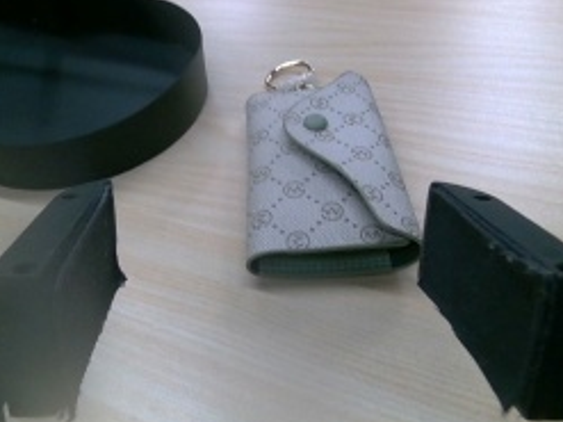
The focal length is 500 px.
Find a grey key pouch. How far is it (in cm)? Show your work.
Position in the image: (329, 176)
Edges: (247, 169), (400, 169)
Size in pixels = 400 - 247 = 153 px
Actual size ≈ 6.3 cm
Distance from the camera = focal length * actual size / size in pixels = 500 * 6.3 / 153 = 20.6 cm
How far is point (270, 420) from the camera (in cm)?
15.6
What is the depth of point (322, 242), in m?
0.181
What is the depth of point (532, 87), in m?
0.263
